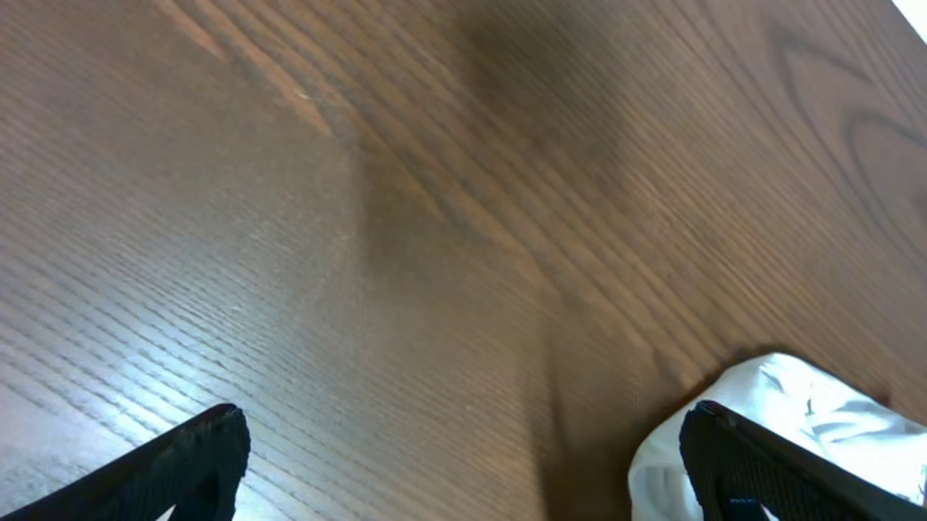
Input: quick check: the white cloth located at (790, 397) left or right of the tool tip
Output: right
Input: remaining gripper advance to the white cloth located at (790, 397)? In centimetres, please. Roughly is fine.
Output: 18
